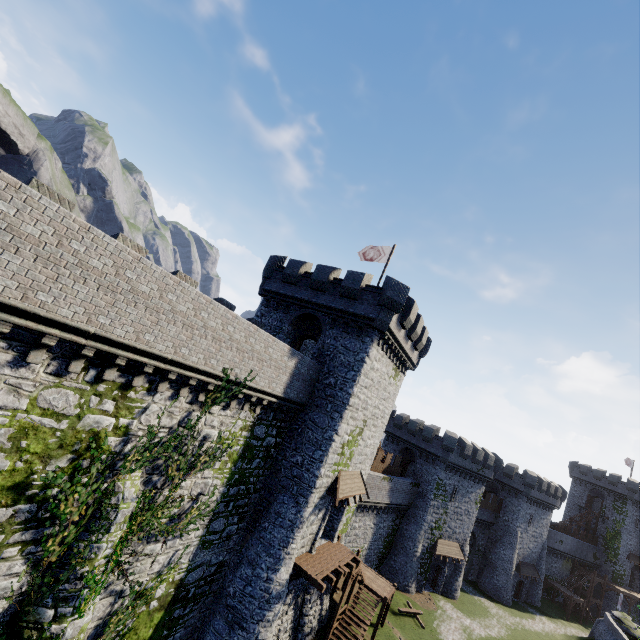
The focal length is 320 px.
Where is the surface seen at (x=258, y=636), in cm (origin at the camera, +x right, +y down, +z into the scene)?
(-308, 1586, 1603)

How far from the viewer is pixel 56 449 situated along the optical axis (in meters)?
9.45

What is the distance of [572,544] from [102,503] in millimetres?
73237

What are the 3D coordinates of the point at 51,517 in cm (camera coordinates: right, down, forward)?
(-823, 605, 980)

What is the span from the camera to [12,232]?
23.5 ft

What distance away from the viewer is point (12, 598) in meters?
9.02

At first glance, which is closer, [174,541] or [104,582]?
[104,582]

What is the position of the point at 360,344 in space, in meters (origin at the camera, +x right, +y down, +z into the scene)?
(2.53, 1.53, 19.97)

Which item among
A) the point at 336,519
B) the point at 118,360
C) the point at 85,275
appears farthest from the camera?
the point at 336,519

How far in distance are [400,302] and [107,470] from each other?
53.1 ft

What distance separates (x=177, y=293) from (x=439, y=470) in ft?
122

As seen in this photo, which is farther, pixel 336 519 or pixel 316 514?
pixel 336 519

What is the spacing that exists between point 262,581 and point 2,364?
15.9 meters

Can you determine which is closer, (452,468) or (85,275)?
(85,275)

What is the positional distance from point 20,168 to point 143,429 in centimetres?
9485

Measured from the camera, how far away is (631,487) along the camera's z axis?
186 ft

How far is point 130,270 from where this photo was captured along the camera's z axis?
943 cm

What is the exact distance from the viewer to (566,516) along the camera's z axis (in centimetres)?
6397

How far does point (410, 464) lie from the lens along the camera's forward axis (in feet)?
150

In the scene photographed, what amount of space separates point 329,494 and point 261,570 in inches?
202

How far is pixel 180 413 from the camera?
12.8m

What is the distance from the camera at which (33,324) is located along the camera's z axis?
7953 millimetres

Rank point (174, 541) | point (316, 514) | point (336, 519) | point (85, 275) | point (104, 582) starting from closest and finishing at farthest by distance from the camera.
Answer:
point (85, 275) < point (104, 582) < point (174, 541) < point (316, 514) < point (336, 519)
